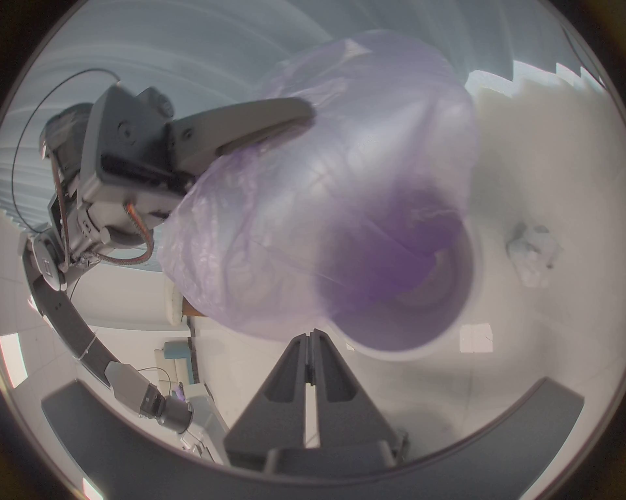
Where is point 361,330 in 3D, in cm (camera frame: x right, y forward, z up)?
(6.6, 20.5, -10.5)

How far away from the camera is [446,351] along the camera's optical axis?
0.265 meters

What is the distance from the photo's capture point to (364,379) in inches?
14.95

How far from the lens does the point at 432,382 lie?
0.864 ft

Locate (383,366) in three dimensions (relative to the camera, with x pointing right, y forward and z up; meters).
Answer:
(0.184, 0.357, -0.294)

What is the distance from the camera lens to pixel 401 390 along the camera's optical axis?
1.005 feet

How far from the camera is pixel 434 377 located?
0.266 metres

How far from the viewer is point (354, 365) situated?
0.407 meters

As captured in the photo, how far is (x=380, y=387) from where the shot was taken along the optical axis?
345 millimetres

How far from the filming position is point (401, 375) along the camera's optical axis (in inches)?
12.53

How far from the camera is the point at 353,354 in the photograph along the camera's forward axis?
1.374 ft
